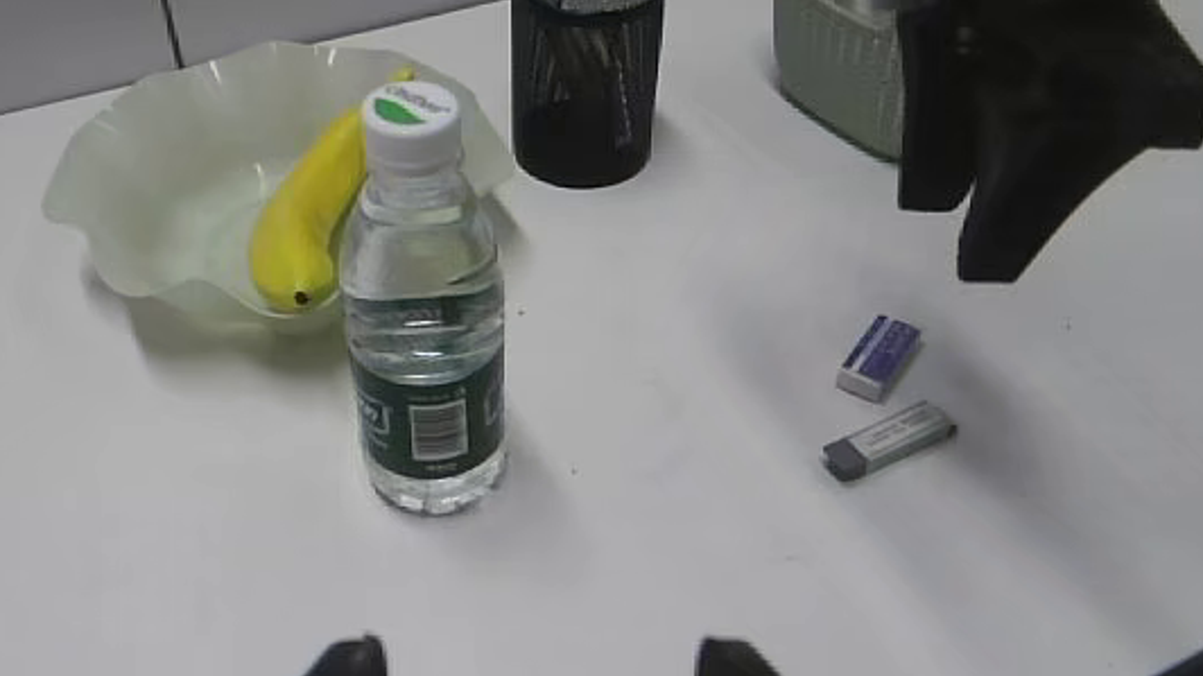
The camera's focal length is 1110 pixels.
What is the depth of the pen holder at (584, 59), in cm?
56.6
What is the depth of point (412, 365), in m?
0.377
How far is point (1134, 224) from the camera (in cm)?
57.0
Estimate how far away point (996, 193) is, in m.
0.328
